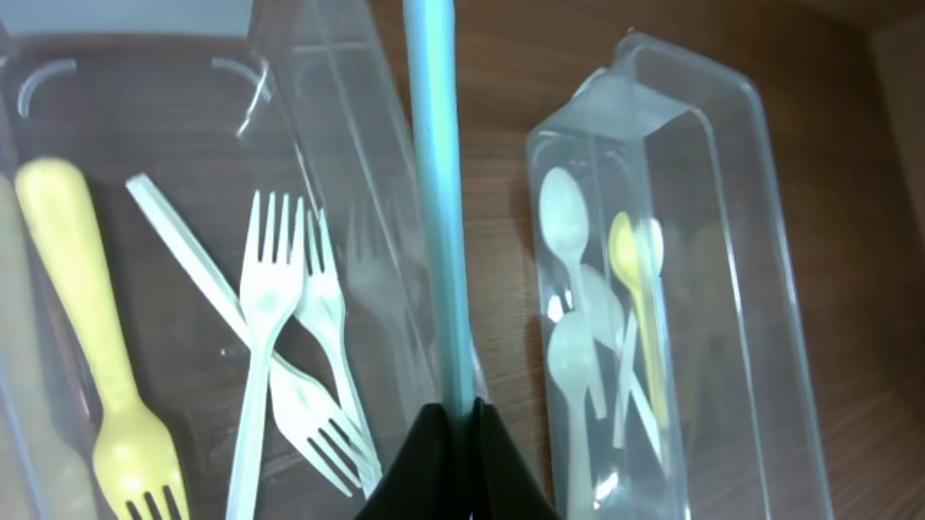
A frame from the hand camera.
**If the robot exchanged the positions of the thin white utensil at [320, 311] and the yellow handle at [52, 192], would the yellow handle appear on the right or left of the thin white utensil at [320, 311]?**
Right.

**Which of the image's two halves, left or right, should you print if you want the white plastic utensil at [270, 273] out of the print?**
Right.

**If someone meant to list the yellow handle and the thin white utensil at [320, 311] from right to left but mistakenly went left to right, which would they name first, the yellow handle or the thin white utensil at [320, 311]?**
The yellow handle.

**Turned upside down by a half turn, would the image show the white plastic utensil at [270, 273] in its left half?**
No.

**Discarding the one that sits lower in the picture, which of the white plastic utensil at [270, 273] or the yellow handle is kept?**
The yellow handle.

